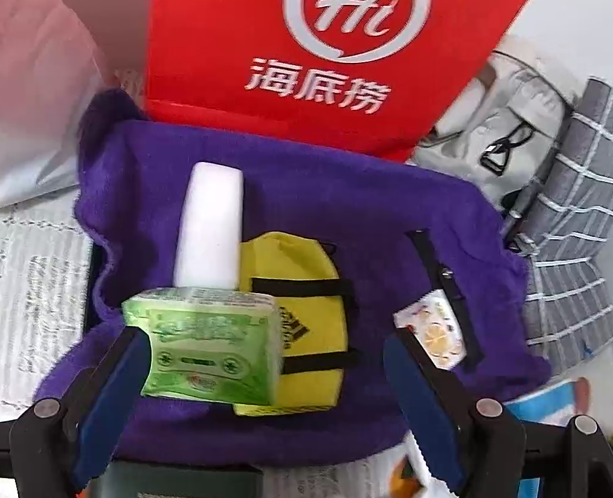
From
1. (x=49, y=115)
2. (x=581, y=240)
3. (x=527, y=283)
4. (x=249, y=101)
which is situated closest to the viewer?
(x=49, y=115)

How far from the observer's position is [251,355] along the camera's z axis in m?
0.165

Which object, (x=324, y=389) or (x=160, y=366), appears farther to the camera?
(x=324, y=389)

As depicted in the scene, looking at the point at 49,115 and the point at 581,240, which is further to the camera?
the point at 581,240

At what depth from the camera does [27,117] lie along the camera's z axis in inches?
5.77

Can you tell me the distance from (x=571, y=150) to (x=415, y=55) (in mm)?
182

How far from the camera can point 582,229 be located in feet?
1.233

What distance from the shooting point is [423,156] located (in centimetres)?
36.7

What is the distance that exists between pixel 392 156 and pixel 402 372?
9.48 inches

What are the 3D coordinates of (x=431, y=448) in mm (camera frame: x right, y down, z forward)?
(32, 49, 78)

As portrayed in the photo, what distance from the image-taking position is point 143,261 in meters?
0.211

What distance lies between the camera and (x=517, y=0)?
0.173 metres

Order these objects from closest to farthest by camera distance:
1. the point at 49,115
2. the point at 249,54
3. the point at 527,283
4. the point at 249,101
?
the point at 49,115 → the point at 249,54 → the point at 249,101 → the point at 527,283

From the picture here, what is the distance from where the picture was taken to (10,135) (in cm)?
14.2

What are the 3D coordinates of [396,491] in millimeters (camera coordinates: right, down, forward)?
(68, 171, 219)

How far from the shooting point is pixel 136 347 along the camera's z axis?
0.316ft

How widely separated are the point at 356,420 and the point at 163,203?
7.43 inches

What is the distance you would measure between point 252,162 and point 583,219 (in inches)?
14.99

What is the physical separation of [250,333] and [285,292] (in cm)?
6.2

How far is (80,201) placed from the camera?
0.189 m

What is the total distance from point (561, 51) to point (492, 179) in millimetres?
244

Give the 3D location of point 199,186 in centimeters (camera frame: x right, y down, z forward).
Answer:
(-6.0, -3.5, 20.2)
